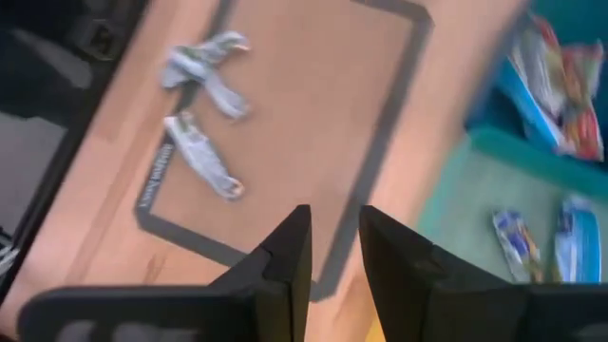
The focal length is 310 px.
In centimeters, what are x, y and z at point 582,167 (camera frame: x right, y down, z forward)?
(28.4, 0.0, 30.8)

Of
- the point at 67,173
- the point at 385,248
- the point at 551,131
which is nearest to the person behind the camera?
the point at 385,248

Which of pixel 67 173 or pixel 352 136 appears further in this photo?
pixel 67 173

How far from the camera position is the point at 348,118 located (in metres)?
0.408

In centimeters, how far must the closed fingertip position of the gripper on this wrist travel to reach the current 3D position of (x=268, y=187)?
30.6

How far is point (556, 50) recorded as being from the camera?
36.5 cm

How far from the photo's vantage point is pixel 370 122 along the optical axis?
1.329 ft

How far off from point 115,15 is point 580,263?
0.660m

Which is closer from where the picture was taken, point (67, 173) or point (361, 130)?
point (361, 130)

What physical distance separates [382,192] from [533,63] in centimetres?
23.7

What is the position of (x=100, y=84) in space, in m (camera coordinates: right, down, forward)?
(-0.295, -0.122, 0.441)

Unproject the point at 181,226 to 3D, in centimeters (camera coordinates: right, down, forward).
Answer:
(-16.5, 8.0, 41.5)

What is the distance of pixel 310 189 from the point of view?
40.4cm

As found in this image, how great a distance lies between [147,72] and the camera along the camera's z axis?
1.440 feet

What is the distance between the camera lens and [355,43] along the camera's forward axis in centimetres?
41.5

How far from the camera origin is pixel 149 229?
418 mm

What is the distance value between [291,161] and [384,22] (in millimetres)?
228

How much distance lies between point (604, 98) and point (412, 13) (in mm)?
259

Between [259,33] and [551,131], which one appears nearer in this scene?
[551,131]

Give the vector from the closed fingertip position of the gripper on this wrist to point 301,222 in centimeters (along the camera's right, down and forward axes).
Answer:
(-1.1, -0.3, -2.3)

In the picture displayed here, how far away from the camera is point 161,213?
41.9cm

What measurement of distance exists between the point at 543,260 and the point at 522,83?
21.6 cm

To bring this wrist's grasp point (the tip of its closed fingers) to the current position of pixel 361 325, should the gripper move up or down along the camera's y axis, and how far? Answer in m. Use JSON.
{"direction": "down", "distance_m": 0.181}

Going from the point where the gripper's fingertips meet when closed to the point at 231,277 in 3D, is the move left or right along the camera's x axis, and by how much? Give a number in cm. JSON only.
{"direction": "left", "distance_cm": 2.5}

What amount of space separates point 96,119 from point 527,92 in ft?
1.871

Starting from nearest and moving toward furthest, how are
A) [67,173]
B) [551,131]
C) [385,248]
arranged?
[385,248] < [551,131] < [67,173]

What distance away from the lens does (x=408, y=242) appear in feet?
0.242
